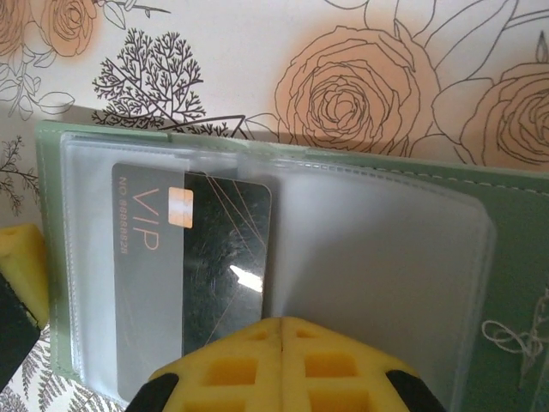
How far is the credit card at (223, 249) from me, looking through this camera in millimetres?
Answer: The distance between the camera and the credit card at (223, 249) comes out to 96 millimetres.
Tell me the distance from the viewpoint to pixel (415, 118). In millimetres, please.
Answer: The photo places pixel (415, 118) at a depth of 78 millimetres.
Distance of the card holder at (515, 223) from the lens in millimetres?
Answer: The camera is separated from the card holder at (515, 223) by 72 millimetres.
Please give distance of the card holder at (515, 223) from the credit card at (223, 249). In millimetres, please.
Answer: From the card holder at (515, 223) to the credit card at (223, 249) it is 72 millimetres.
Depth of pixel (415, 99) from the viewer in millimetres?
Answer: From the viewpoint of this photo, pixel (415, 99) is 77 millimetres away.
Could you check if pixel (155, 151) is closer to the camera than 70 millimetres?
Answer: No.
